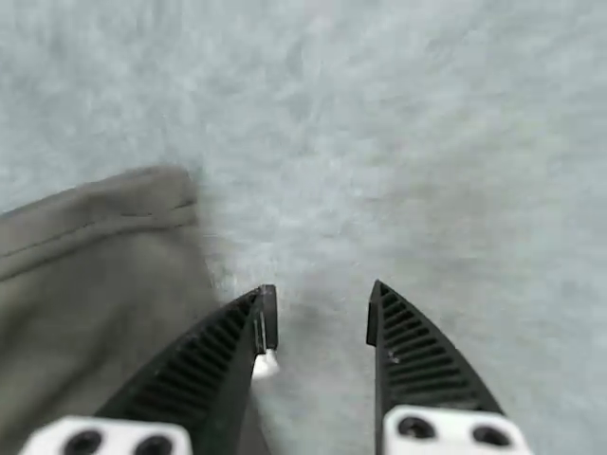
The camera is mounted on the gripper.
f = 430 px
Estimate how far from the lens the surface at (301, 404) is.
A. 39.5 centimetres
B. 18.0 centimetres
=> B
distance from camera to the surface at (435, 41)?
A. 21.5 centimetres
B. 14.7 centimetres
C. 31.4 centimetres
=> B
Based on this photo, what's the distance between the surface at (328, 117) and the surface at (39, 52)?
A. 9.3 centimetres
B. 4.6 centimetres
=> A
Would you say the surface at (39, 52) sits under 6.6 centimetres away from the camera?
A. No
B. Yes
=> A
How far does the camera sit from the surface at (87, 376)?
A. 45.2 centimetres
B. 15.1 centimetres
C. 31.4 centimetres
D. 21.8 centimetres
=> B
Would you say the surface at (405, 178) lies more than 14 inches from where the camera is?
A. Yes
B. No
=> B
